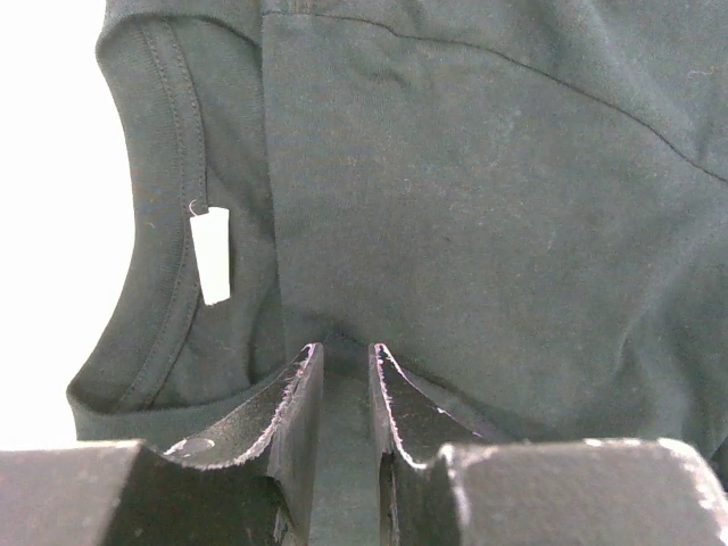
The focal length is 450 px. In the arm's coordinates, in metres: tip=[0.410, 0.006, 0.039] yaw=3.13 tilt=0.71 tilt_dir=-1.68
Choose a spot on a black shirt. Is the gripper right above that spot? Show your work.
Black shirt: pixel (455, 205)
Where the gripper would land: (343, 329)
Gap right in the picture: about 0.043 m
Gap up in the picture: about 0.050 m
Picture right, in the arm's axes = (cos(yaw), sin(yaw)) = (cos(3.13), sin(3.13)) = (-1.000, 0.012)
Picture up, in the arm's axes = (-sin(yaw), cos(yaw)) = (-0.012, -1.000)
Move = gap right * picture right + gap up * picture up = 0.043 * (-1.000, 0.012) + 0.050 * (-0.012, -1.000) = (-0.044, -0.049) m
Target = tip + move = (0.410, 0.006) + (-0.044, -0.049) = (0.366, -0.043) m
Distance to move = sqrt((-0.044)^2 + (-0.049)^2) = 0.066 m
Lined up (within 0.02 m)? 0.066 >= 0.02, so no
